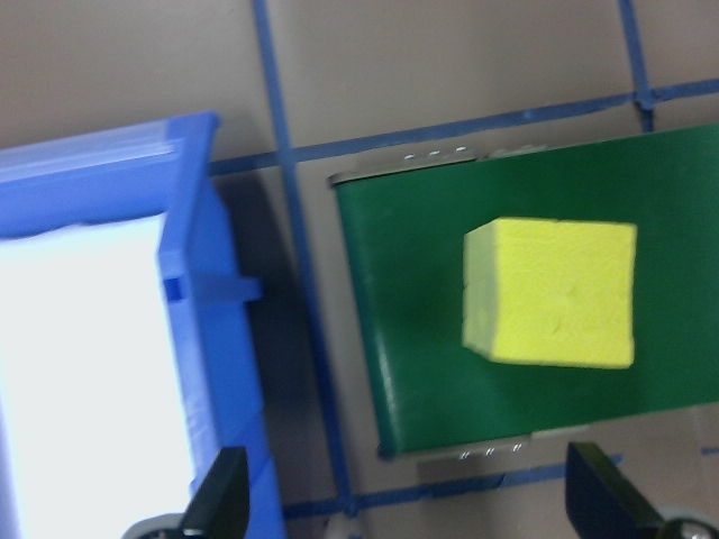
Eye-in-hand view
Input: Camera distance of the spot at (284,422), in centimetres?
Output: Roughly 34.7 cm
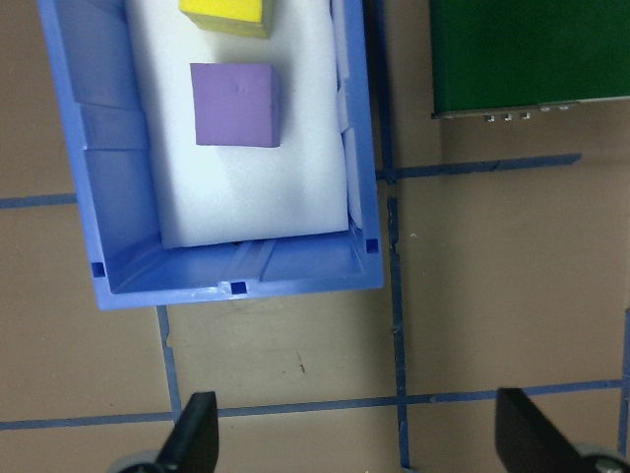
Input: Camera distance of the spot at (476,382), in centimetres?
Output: Roughly 47.7 cm
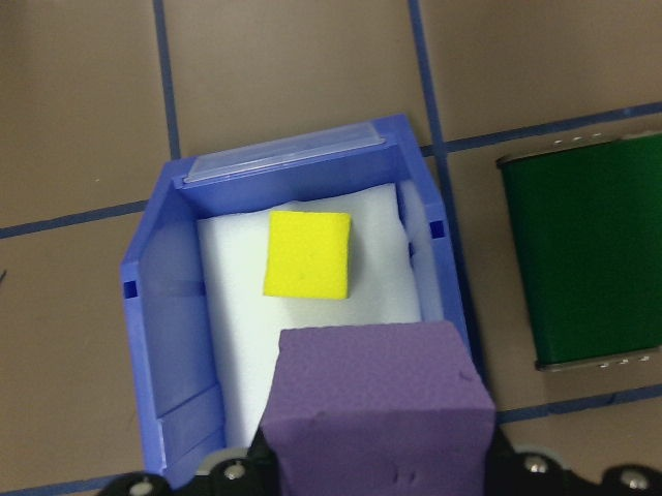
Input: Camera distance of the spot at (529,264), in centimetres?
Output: Roughly 35.0 cm
